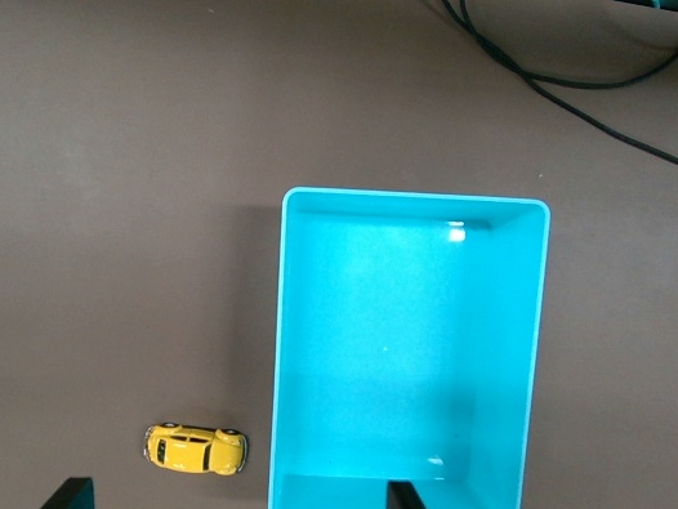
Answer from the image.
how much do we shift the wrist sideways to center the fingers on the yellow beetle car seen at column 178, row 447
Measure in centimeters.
Left by 9cm
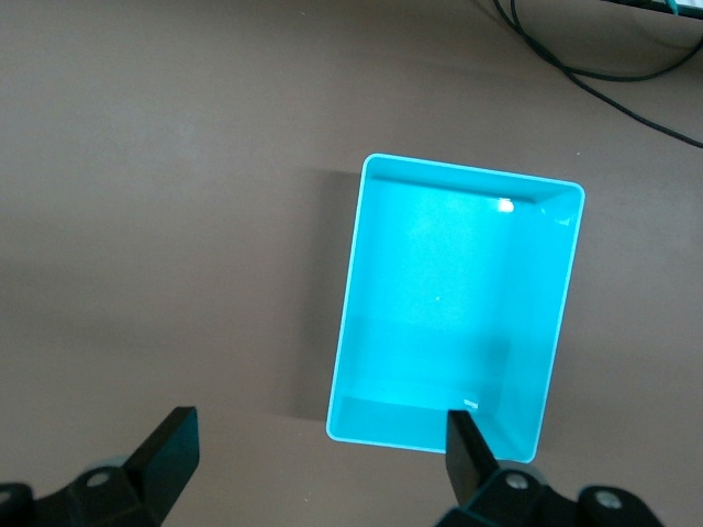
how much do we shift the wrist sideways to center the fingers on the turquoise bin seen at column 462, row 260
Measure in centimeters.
Right by 16cm
